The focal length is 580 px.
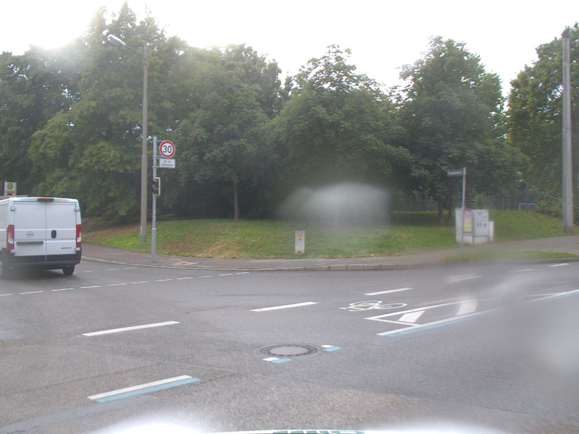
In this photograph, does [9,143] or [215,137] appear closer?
[215,137]

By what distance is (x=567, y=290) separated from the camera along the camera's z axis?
1185cm

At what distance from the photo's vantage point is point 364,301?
11.1 metres

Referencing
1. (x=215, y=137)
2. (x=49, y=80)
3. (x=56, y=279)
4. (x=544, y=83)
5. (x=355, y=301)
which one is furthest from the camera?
(x=49, y=80)

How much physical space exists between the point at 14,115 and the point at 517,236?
34.5 meters

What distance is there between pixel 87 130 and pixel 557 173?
3036cm

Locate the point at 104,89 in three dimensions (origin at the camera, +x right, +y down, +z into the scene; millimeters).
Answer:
(-11697, -7728, 36973)

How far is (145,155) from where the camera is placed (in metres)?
28.8

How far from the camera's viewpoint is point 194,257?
2318 cm

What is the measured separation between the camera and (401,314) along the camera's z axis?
8961mm

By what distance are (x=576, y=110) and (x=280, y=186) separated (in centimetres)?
1953

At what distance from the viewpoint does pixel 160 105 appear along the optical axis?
114 feet

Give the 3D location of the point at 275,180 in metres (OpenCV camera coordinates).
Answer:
(-0.81, -2.00, 33.23)

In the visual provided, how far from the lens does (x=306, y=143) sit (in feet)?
90.2

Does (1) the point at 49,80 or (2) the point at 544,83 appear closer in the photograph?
(2) the point at 544,83

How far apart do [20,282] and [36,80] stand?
28.8 metres

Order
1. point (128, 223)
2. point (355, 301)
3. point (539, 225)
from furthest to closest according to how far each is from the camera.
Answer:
point (128, 223) → point (539, 225) → point (355, 301)

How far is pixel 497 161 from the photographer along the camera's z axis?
2704cm

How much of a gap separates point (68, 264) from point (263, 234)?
9.73 metres

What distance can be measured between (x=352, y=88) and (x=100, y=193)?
16824 mm

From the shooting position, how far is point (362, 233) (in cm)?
2407

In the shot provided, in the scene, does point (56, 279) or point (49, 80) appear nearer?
point (56, 279)

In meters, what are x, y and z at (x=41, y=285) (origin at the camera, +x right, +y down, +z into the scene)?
(-6.57, 1.72, 15.46)
